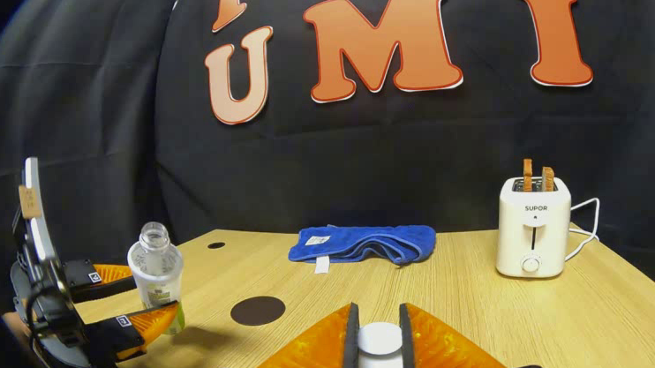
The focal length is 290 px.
Tell me the depth offset from the dark round coaster seen at <257, 311> to the folded blue towel seen at <361, 244>.
0.18 m.

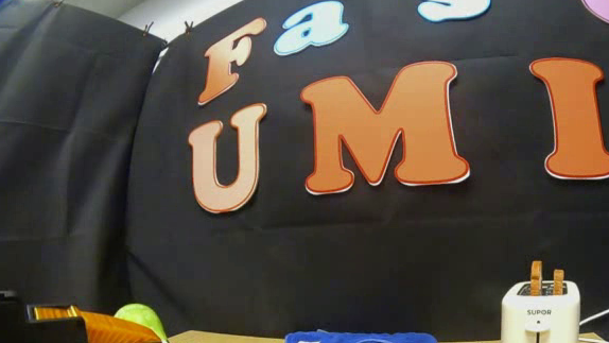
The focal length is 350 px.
Tell me the depth offset from pixel <462, 100> to pixel <290, 80>.
0.26 m.

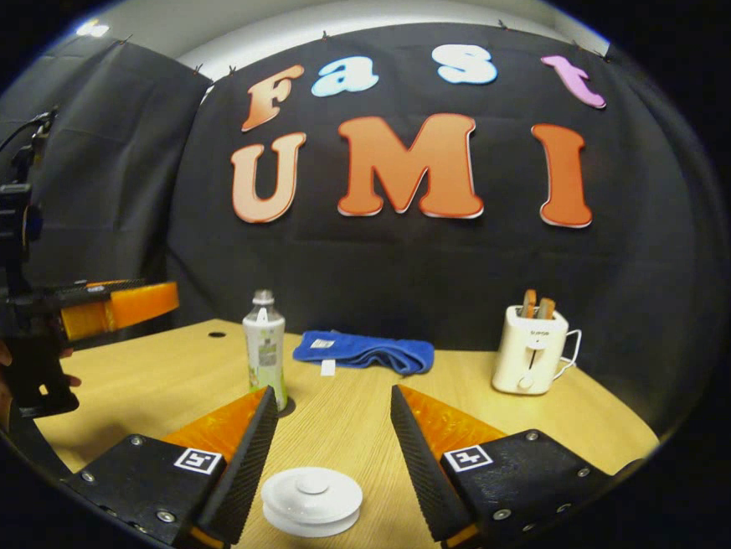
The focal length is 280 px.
Tell me the depth offset from pixel <491, 420> to pixel <124, 170>.
0.35 m.

